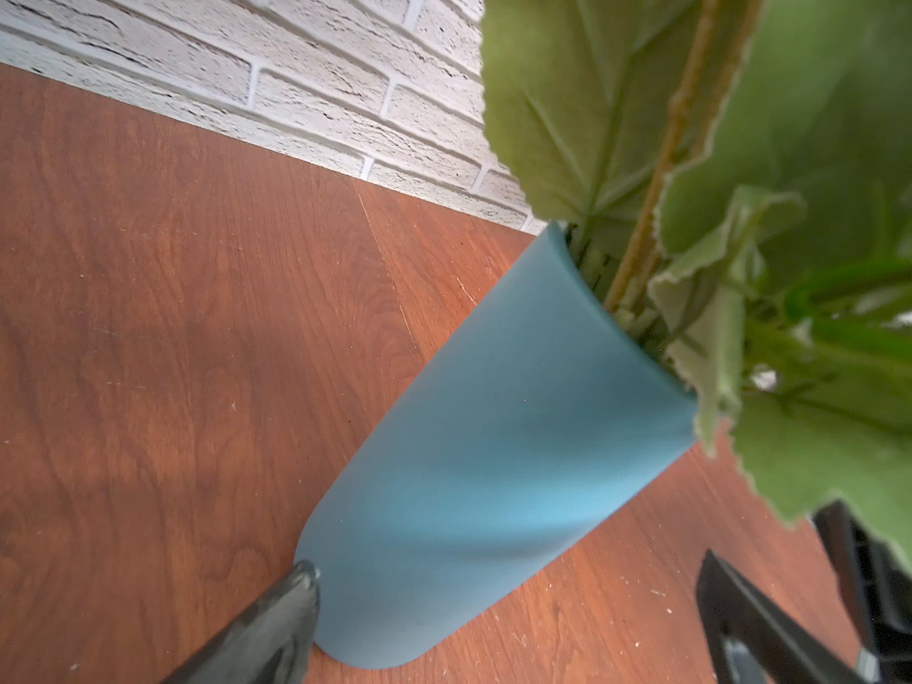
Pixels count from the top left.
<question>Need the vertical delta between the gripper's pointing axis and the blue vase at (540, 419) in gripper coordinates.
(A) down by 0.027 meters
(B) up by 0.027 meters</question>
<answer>(B) up by 0.027 meters</answer>
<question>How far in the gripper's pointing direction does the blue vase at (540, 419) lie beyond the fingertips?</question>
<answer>0.021 meters</answer>
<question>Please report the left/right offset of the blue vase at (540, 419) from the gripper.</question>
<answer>Right by 0.008 meters</answer>
